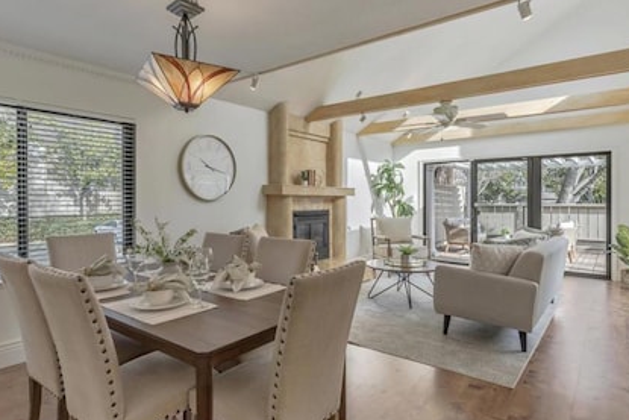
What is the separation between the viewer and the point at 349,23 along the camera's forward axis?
2.73 meters

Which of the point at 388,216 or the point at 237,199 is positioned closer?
the point at 237,199

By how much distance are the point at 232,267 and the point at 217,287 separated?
16 cm

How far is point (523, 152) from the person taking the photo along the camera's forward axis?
665 cm

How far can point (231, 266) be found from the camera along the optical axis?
7.20 ft

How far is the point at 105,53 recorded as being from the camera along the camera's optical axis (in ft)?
10.4

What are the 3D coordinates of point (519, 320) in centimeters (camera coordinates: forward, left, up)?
(315, -161, -87)

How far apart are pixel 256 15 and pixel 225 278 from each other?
1722 mm

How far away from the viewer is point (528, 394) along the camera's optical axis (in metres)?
2.53

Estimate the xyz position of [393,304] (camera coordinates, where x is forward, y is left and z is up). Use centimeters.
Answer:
(455, -90, -107)

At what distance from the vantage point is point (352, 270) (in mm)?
1555

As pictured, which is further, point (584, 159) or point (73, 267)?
point (584, 159)

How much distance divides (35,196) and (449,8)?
338cm

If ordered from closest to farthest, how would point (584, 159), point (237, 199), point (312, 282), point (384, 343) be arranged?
point (312, 282)
point (384, 343)
point (237, 199)
point (584, 159)

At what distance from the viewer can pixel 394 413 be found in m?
2.35

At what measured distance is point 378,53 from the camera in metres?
4.95

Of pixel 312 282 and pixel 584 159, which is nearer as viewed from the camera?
pixel 312 282

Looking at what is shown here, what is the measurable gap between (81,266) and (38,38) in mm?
1710

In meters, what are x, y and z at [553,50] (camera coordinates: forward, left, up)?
(6.17, -3.74, 2.49)

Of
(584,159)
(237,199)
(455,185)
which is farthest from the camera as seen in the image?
(455,185)

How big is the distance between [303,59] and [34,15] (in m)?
1.94

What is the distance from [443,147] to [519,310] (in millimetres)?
4962

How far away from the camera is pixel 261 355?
205 cm
